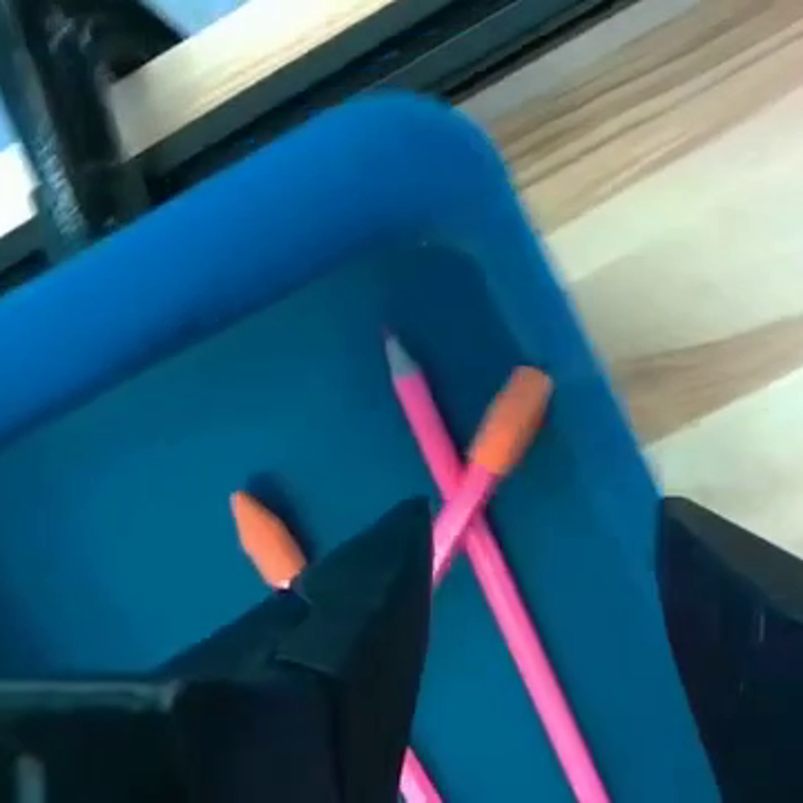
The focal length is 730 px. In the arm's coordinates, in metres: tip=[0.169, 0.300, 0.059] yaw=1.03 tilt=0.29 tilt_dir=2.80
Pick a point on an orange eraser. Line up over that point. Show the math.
Orange eraser: pixel (514, 415)
Going straight down, the gripper lands at: (550, 469)
Gap right in the image ≈ -0.008 m
Gap up in the image ≈ 0.014 m
Image right, in the arm's axes = (cos(yaw), sin(yaw)) = (cos(1.03), sin(1.03)) = (0.515, 0.857)
Image up, in the arm's axes = (-sin(yaw), cos(yaw)) = (-0.857, 0.515)
Move = gap right * image right + gap up * image up = -0.008 * (0.515, 0.857) + 0.014 * (-0.857, 0.515) = (-0.016, 0.000) m
Target = tip + move = (0.169, 0.300) + (-0.016, 0.000) = (0.153, 0.300) m
Distance to move = sqrt((-0.016)^2 + 0.000^2) = 0.016 m
Already lined up (within 0.02 m)? 0.016 < 0.02, so yes
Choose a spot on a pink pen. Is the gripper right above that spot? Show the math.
Pink pen: pixel (409, 382)
Going straight down, the gripper lands at: (550, 469)
Gap right in the image ≈ -0.034 m
Gap up in the image ≈ 0.022 m
Image right, in the arm's axes = (cos(yaw), sin(yaw)) = (cos(1.03), sin(1.03)) = (0.515, 0.857)
Image up, in the arm's axes = (-sin(yaw), cos(yaw)) = (-0.857, 0.515)
Move = gap right * image right + gap up * image up = -0.034 * (0.515, 0.857) + 0.022 * (-0.857, 0.515) = (-0.036, -0.018) m
Target = tip + move = (0.169, 0.300) + (-0.036, -0.018) = (0.133, 0.282) m
Distance to move = sqrt((-0.036)^2 + (-0.018)^2) = 0.040 m
Lined up (within 0.02 m)? 0.040 >= 0.02, so no
